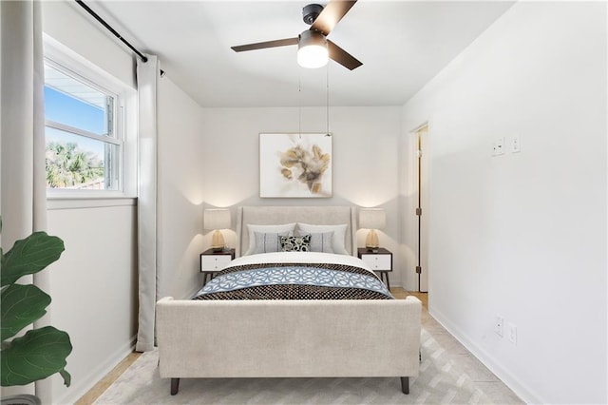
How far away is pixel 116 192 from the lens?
2680 millimetres

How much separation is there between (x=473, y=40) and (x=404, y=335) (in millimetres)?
2258

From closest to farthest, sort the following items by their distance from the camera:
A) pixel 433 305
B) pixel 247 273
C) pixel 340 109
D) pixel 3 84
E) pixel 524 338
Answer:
pixel 3 84 < pixel 524 338 < pixel 247 273 < pixel 433 305 < pixel 340 109

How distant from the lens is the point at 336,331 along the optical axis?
6.62 ft

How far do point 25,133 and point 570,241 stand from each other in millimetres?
2662

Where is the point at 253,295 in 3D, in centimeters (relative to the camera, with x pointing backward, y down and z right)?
(-223, 62, -34)

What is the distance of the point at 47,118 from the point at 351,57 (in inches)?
76.3

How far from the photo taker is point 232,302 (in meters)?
2.02

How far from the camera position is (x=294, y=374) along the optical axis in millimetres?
2027

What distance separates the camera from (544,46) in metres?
1.90

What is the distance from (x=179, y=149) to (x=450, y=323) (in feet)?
10.6

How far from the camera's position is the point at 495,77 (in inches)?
92.7

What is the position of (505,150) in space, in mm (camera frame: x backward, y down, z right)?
(-2238, -348, 1357)

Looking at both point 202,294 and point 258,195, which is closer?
point 202,294

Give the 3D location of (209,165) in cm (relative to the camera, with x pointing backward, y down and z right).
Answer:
(-452, -50, -128)

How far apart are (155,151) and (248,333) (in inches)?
68.4

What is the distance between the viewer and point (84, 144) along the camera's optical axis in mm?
2342

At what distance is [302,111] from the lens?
4.49m

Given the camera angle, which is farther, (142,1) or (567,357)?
(142,1)

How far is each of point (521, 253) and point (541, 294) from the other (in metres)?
0.27

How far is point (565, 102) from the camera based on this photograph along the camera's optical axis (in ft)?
5.74

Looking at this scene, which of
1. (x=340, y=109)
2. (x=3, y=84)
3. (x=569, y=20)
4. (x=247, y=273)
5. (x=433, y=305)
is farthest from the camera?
(x=340, y=109)

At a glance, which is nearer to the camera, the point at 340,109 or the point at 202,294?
the point at 202,294
